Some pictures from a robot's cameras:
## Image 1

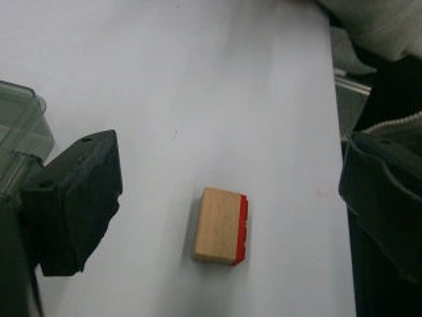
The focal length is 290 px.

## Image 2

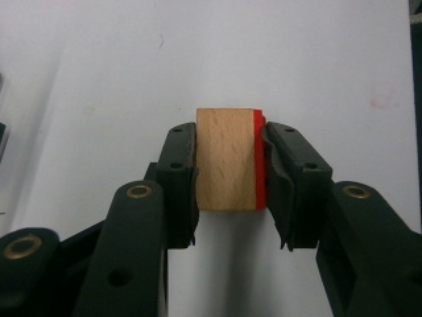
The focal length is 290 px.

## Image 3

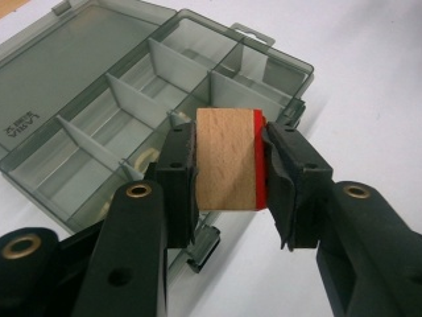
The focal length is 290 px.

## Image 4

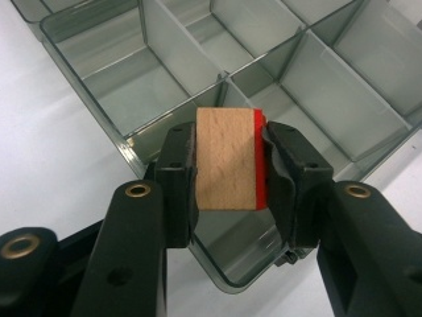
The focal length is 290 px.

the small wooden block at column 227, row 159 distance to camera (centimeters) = 9.0
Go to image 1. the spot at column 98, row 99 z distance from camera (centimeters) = 18.7
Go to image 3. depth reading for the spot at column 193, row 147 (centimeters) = 8.8
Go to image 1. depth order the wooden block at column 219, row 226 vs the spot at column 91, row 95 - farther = spot at column 91, row 95
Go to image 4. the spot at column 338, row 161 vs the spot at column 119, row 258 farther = spot at column 338, row 161
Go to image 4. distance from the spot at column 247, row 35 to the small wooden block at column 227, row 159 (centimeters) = 10.4
